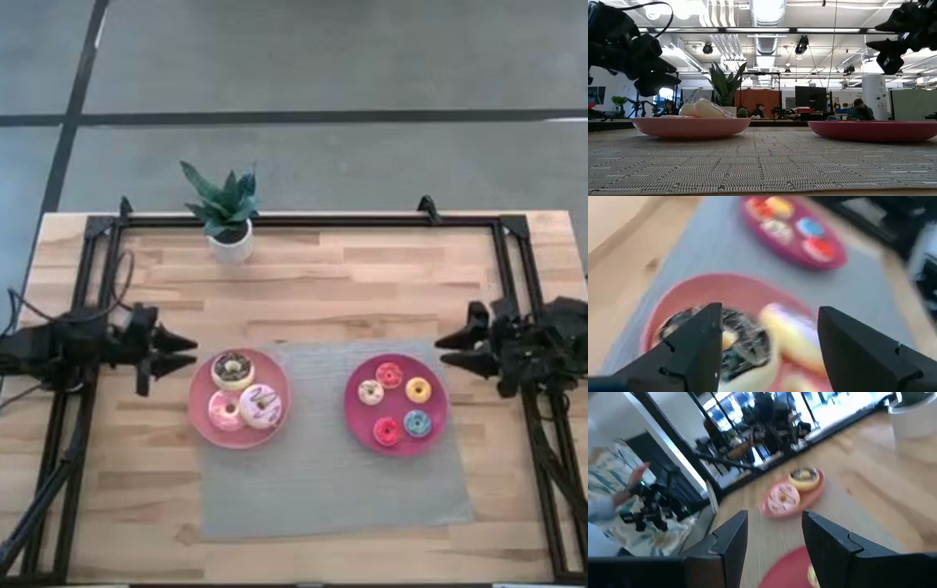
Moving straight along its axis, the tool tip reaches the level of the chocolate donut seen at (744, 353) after 2.1 in.
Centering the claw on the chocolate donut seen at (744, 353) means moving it 0.5 in left and 2.2 in down.
